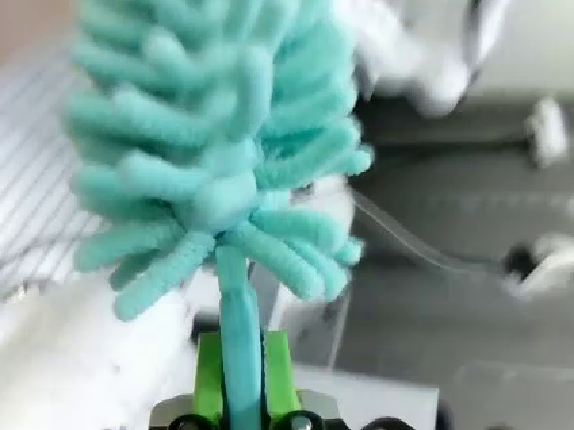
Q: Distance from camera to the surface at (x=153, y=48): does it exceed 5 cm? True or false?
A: True.
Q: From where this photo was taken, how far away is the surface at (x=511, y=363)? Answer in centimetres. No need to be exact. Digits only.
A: 234
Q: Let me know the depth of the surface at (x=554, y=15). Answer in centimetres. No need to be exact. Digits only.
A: 308
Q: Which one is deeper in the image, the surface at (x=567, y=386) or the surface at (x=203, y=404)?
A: surface at (x=567, y=386)
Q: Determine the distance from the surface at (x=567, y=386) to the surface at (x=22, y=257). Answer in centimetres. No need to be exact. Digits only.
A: 251
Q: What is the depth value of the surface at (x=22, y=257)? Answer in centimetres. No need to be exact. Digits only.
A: 66
